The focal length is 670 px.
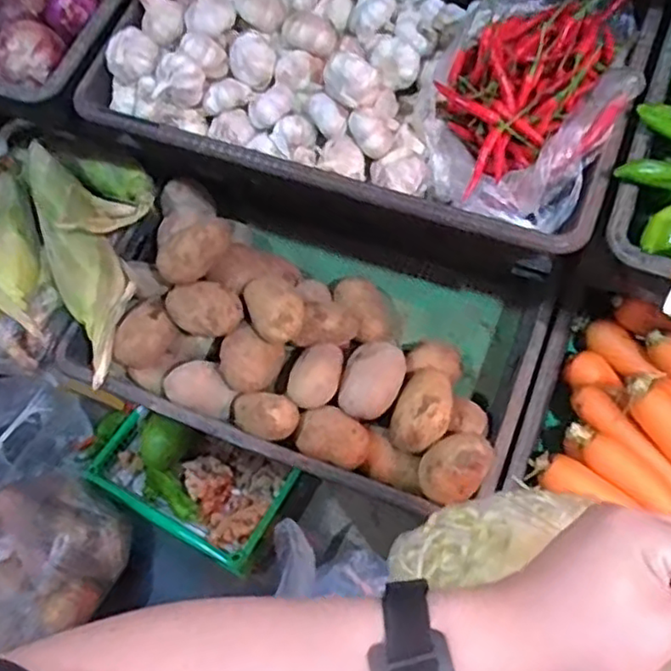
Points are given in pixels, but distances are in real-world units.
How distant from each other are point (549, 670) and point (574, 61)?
1.883 feet

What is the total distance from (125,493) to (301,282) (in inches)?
27.86

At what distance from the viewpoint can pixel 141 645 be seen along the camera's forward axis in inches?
11.69

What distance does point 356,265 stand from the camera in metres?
1.015

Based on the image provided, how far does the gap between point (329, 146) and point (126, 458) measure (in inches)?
38.12

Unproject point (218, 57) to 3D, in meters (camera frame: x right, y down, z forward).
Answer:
(-0.130, -0.310, 0.747)

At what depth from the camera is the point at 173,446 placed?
4.625 feet

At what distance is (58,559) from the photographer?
4.005 ft

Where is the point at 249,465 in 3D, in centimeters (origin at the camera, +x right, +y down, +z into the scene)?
(-18.5, 28.0, 143.9)

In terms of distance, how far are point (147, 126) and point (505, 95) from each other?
1.267 feet

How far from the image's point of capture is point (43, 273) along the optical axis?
875 mm

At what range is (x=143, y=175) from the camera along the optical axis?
900 mm

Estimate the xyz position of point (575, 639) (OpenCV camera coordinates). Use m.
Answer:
(0.108, 0.137, 0.303)

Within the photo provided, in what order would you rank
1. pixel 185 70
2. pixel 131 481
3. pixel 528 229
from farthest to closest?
pixel 131 481 > pixel 185 70 > pixel 528 229

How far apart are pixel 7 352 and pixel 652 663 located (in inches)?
31.03

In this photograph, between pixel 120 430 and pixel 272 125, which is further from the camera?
pixel 120 430

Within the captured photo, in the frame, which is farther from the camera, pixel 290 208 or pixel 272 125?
pixel 290 208

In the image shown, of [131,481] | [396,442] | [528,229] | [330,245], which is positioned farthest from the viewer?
[131,481]

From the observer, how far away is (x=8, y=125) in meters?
1.006

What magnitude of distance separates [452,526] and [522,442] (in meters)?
0.332

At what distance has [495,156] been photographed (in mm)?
660

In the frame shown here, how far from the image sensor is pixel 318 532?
139.9cm

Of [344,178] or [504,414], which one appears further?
[504,414]
